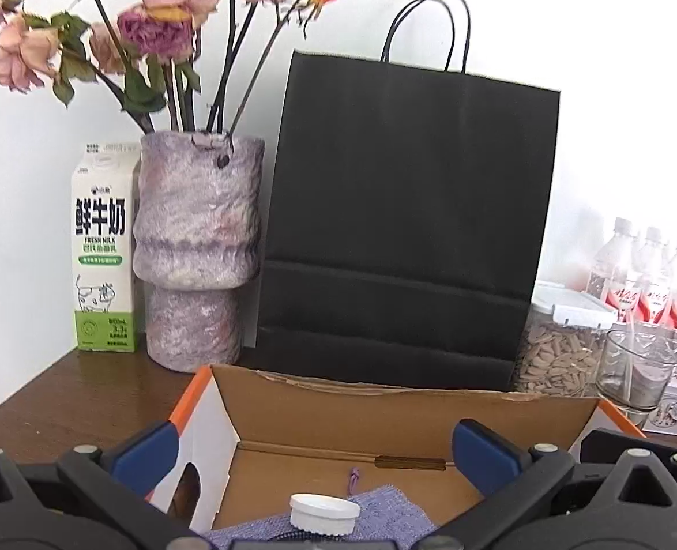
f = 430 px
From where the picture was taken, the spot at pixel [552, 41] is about 43.6 centimetres away.
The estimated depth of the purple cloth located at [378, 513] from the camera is 24.8 centimetres.
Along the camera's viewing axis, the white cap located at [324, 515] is 21.4 centimetres out.
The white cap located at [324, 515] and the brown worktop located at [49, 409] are 27.6 centimetres apart.
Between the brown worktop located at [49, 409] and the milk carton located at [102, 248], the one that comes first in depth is the brown worktop.
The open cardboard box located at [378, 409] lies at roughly 30.8 centimetres from the camera.
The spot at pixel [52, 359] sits 55.8 centimetres from the camera.
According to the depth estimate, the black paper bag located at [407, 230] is 38.8 centimetres from the camera.
